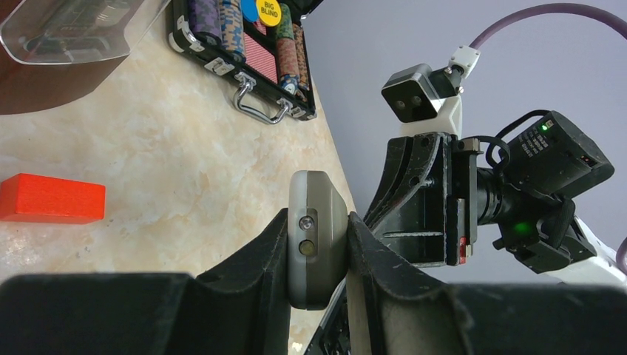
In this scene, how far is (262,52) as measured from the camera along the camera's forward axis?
1.618 ft

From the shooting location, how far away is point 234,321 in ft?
0.16

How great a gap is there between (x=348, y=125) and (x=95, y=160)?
589 mm

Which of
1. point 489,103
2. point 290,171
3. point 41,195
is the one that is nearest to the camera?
point 41,195

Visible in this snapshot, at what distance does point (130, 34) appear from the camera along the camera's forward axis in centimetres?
20.9

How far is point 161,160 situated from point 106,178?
0.193 ft

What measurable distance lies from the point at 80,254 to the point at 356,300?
233 mm

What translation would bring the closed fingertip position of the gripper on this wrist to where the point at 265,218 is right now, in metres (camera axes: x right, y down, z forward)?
(-0.074, 0.037, 0.293)

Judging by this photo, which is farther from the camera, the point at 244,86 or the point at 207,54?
the point at 244,86

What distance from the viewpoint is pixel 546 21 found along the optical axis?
0.59m

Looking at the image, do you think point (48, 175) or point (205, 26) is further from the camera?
point (205, 26)

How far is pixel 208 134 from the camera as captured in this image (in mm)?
381

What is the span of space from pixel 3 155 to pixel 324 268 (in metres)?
0.23

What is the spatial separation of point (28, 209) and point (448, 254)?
10.97 inches

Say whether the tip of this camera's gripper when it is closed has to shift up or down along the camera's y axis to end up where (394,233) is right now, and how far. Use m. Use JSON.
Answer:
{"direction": "down", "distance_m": 0.021}

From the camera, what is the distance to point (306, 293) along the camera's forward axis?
0.337ft

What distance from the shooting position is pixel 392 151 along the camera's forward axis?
10.62 inches

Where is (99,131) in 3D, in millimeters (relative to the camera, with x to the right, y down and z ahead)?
(-183, -39, 264)

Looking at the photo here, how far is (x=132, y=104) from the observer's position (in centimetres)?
29.7

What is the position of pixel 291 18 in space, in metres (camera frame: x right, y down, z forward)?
(-0.050, -0.296, 0.590)

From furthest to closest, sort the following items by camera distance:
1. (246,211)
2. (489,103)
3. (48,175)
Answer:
1. (489,103)
2. (246,211)
3. (48,175)

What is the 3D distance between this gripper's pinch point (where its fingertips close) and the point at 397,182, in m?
0.12

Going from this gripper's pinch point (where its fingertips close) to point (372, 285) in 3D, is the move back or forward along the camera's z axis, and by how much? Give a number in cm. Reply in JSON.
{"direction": "back", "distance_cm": 8.0}

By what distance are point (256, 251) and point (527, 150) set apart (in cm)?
26.3

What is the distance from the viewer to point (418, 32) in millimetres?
668

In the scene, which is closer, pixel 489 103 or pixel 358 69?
pixel 489 103

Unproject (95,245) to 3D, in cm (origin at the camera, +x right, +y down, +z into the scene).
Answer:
(-17.0, 5.2, 24.1)
